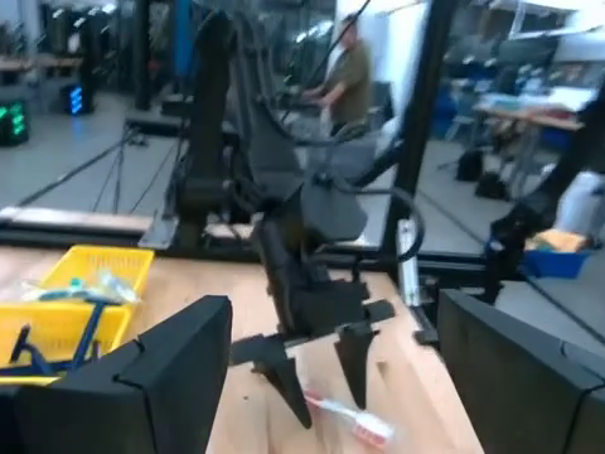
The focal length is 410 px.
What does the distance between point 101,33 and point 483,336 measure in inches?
241.43

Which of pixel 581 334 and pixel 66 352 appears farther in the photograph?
pixel 581 334

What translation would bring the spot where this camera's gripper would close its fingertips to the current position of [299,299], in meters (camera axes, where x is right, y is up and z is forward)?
(-0.012, -0.048, 0.272)

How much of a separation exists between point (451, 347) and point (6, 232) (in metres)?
0.79

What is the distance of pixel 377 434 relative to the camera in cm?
40.6

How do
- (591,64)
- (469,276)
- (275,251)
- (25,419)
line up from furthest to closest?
(591,64) > (469,276) > (275,251) > (25,419)

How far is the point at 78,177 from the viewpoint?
363.3cm

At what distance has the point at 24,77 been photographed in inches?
185.36

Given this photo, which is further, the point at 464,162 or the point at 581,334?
the point at 464,162

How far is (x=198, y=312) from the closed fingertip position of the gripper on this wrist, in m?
0.04

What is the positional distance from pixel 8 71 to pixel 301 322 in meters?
5.61

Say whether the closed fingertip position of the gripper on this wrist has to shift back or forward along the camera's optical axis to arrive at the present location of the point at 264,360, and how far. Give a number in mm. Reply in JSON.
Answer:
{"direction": "forward", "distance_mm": 261}

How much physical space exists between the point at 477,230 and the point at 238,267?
3.45 m

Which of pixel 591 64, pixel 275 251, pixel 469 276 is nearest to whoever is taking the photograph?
pixel 275 251

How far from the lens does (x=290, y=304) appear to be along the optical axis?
15.23 inches

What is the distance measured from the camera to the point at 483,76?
5147 millimetres

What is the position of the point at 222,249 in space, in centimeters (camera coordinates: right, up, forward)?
(-14.2, -3.9, 72.2)

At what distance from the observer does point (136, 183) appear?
1.36m

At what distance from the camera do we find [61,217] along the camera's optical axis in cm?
76.9

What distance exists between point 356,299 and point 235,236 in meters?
0.43

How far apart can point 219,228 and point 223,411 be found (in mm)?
423

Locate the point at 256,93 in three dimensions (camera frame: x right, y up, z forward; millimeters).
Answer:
(-52, 148, 457)

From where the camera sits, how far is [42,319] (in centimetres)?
43.6

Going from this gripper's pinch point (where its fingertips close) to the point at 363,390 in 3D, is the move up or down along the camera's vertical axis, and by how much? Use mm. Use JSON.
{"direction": "down", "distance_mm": 147}

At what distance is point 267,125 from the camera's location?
17.83 inches

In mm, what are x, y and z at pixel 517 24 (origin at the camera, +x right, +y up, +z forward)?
(2486, 2342, 4740)
